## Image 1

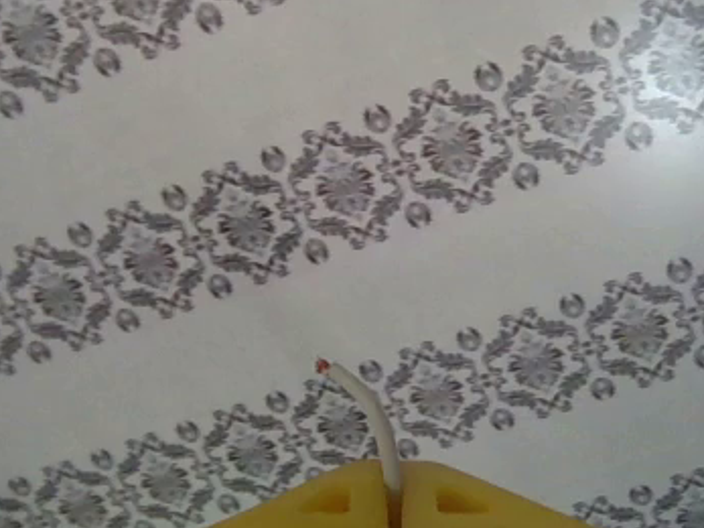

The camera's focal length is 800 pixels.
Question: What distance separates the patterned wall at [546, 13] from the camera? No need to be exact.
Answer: Depth: 0.37 metres.

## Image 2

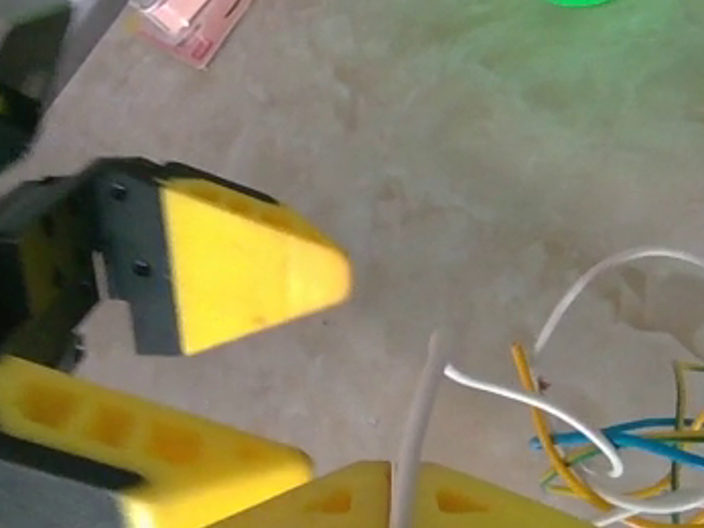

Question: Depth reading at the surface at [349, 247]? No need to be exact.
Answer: 0.38 metres or so.

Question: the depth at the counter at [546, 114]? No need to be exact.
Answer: I'd estimate 0.34 metres.

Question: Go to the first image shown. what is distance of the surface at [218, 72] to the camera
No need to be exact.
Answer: Its depth is about 0.40 metres.

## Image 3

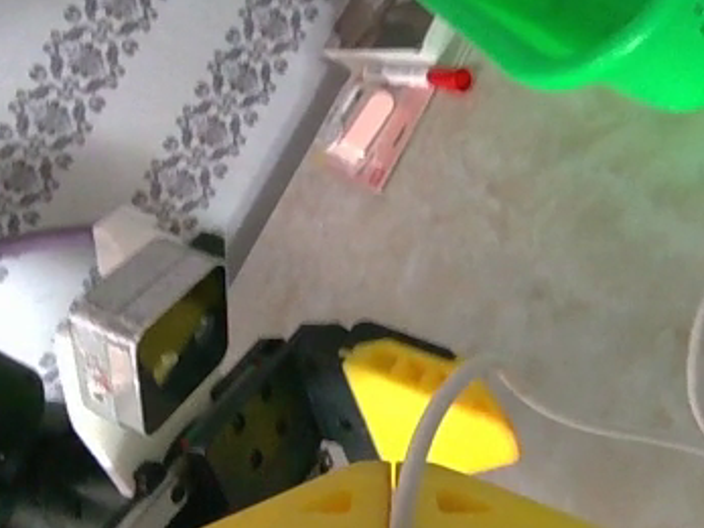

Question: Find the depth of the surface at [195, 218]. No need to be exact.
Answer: Maybe 0.80 metres.

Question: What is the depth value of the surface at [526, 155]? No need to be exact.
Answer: About 0.49 metres.

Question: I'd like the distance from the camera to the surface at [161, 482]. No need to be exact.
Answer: The depth is 0.25 metres.

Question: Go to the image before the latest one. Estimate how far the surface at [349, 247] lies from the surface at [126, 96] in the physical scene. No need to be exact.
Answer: The distance is about 0.27 metres.

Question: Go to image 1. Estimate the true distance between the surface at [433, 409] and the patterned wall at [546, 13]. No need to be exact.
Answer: I'd say 0.23 metres.

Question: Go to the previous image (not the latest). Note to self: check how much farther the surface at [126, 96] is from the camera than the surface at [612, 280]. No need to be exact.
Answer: Estimated 0.27 metres.

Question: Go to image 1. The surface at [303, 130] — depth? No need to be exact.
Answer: Estimated at 0.41 metres.

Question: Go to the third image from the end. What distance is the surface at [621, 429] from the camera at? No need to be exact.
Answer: Close to 0.46 metres.

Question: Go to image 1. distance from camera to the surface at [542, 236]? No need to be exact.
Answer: 0.42 metres from the camera.

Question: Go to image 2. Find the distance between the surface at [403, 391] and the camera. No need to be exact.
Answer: That's 0.33 metres.

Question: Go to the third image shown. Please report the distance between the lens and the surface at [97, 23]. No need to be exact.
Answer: Estimated at 0.70 metres.

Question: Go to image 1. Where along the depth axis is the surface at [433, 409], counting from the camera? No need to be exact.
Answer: Roughly 0.47 metres from the viewpoint.

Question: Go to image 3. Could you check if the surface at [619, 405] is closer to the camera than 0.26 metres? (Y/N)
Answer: N

